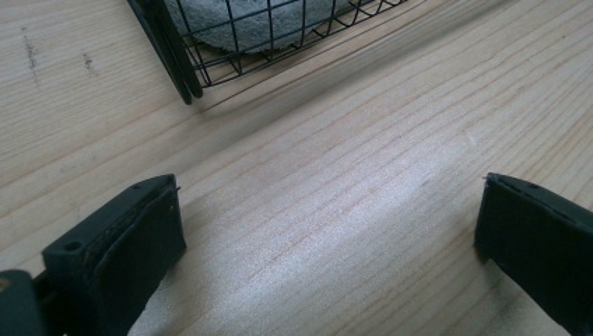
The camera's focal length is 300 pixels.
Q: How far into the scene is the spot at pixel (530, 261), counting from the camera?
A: 7.1 centimetres.
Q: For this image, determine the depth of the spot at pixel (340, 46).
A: 13.6 centimetres.
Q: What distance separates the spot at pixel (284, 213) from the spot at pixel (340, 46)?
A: 8.1 centimetres.
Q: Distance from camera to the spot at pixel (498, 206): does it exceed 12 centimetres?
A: No.
